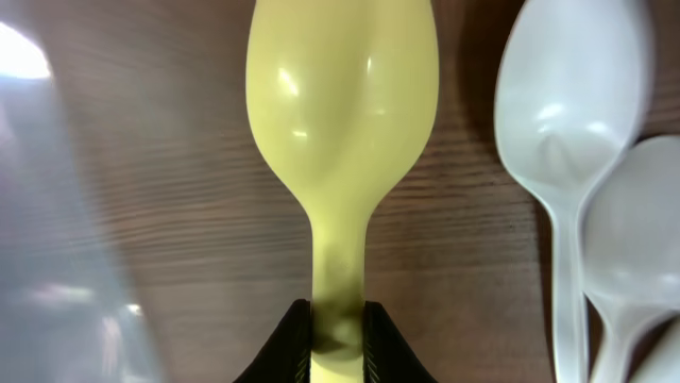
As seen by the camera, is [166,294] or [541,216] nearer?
[541,216]

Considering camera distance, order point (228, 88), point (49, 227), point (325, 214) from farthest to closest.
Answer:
point (49, 227), point (228, 88), point (325, 214)

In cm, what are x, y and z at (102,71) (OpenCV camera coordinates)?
(-8.2, -4.1, 11.9)

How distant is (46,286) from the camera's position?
6.17 inches

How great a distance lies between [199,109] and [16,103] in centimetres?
7.2

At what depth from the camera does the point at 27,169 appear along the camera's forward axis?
0.448ft

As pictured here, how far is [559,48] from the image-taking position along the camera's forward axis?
3.60 inches

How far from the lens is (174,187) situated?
0.430 ft

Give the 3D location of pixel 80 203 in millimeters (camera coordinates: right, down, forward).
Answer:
(-104, 5, 139)

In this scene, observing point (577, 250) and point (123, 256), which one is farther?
point (123, 256)

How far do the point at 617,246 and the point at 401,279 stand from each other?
0.074 metres

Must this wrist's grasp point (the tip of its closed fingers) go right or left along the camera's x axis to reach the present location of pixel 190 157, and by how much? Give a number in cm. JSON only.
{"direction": "left", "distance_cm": 5.3}

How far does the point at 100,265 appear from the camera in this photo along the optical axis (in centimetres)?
14.9

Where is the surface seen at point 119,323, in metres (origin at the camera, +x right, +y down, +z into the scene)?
(-0.101, 0.062, 0.159)

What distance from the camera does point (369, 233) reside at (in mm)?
127

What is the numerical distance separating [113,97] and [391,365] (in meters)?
0.126

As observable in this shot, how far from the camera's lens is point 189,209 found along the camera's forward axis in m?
0.133

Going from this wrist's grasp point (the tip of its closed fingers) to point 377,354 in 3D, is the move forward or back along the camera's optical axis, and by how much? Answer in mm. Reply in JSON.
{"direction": "back", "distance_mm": 29}

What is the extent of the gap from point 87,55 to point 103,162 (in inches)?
1.50

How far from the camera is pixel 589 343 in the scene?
0.418 ft

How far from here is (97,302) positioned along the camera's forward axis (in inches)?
6.15

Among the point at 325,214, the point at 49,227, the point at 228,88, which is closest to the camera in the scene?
the point at 325,214

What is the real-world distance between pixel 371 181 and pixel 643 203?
3.72 inches

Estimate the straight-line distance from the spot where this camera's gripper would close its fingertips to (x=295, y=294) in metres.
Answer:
0.049

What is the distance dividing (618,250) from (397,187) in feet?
0.257

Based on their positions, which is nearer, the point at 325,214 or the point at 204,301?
the point at 325,214

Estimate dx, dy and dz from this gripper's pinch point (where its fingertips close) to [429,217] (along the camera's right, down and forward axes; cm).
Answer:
(3.3, -2.5, 2.7)
